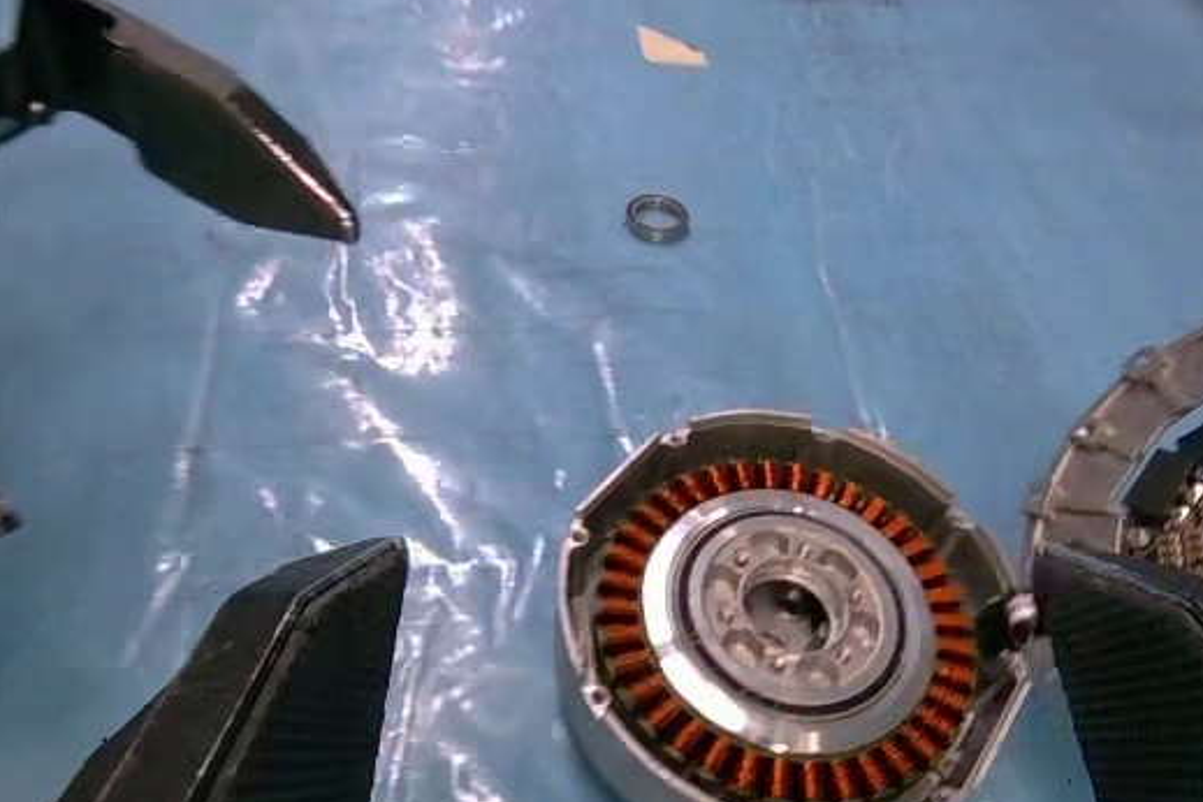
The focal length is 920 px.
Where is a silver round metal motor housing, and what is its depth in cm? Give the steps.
Location: (777, 684)
Edges: (559, 640), (974, 640)
Apparent size = 974 − 559 = 415 px
True size ≈ 7.8 cm
Depth = focal length × true size / apparent size = 920 × 7.8 / 415 = 17.3 cm
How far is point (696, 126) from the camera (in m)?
0.336
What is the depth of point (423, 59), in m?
0.342
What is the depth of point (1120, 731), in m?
0.086
